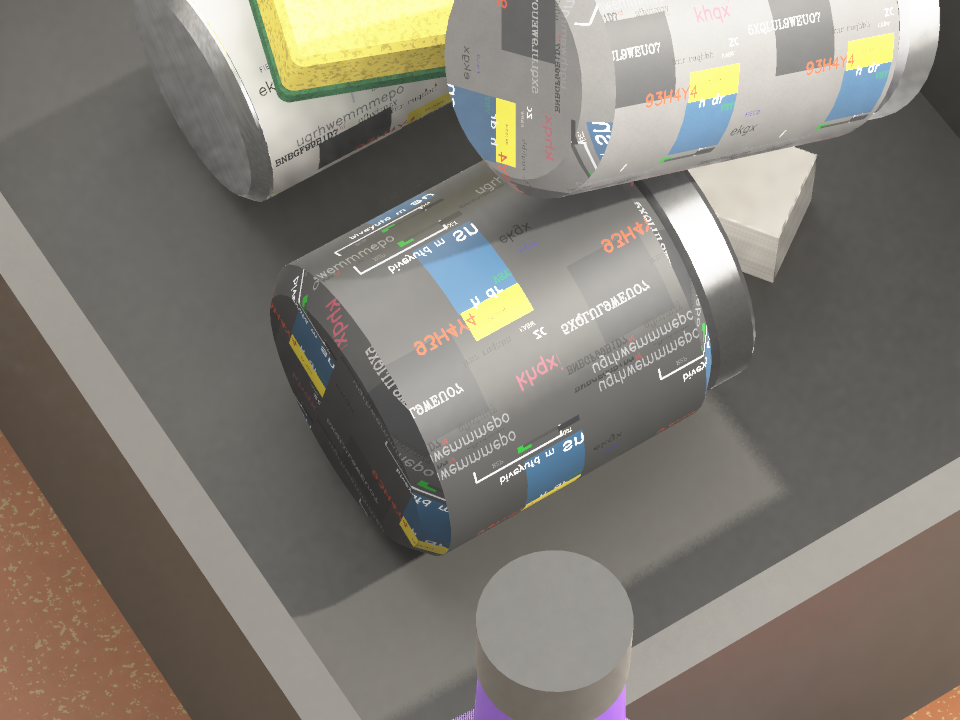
Q: What's the range from the camera to the jar at (x=506, y=343)? Answer in cm.
A: About 101.0 centimeters.
Q: Report the depth value at the spot at pixel (x=449, y=121). Answer in cm.
A: It's roughly 114.5 centimeters from the lens.
Q: distance from camera to the spot at pixel (x=633, y=674)? Answer in cm.
A: Close to 92.5 centimeters.
Q: How far away does the spot at pixel (x=720, y=527) sit from the point where this was shot? Answer in cm.
A: Estimated at 107.7 centimeters.
Q: What's the depth to the spot at pixel (x=857, y=352)? Answer in cm.
A: Depth: 110.6 centimeters.
Q: Estimate the distance between the camera and the spot at pixel (x=115, y=7). Answer in cm.
A: Estimated at 116.5 centimeters.
